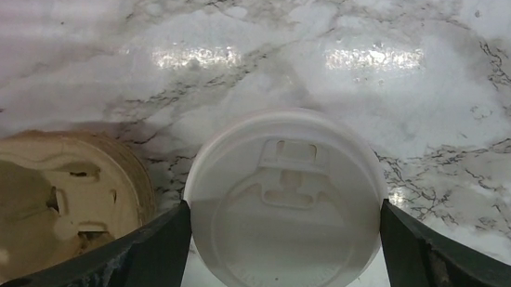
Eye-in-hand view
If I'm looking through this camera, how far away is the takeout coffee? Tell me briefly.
Roughly 0.15 m.
